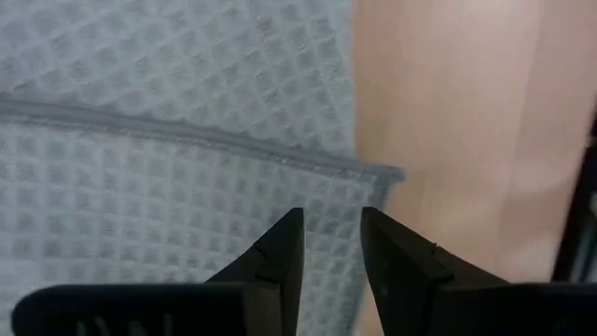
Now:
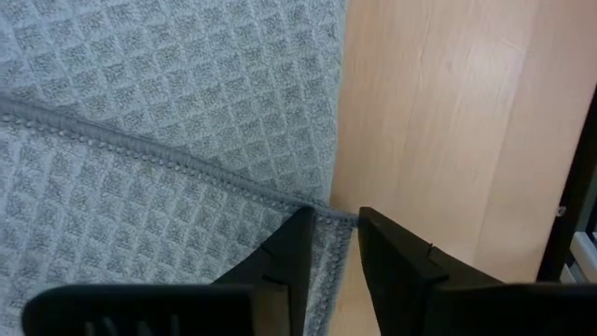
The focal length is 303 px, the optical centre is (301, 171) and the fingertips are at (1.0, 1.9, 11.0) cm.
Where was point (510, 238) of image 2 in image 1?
[541, 174]
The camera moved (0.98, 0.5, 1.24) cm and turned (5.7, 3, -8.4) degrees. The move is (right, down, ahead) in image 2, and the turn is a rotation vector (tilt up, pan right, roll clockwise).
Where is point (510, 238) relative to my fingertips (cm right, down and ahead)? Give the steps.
Same point in image 1: (541, 174)
Lens distortion: small
With the camera's turn undone = (541, 174) rotated by (-5.7, -3, 8.4) degrees = (514, 237)
Parallax in x = 514 − 510 = 4 px, too small to triangulate
Depth ≈ 13.8 cm
Right of the camera ≈ 9.7 cm
Down from the camera ≈ 3.1 cm
Offset = (right, down, depth) − fingertips = (9.7, 3.1, 13.8) − (1.0, 1.9, 11.0) = (8.7, 1.2, 2.8) cm
Between the fingers? no
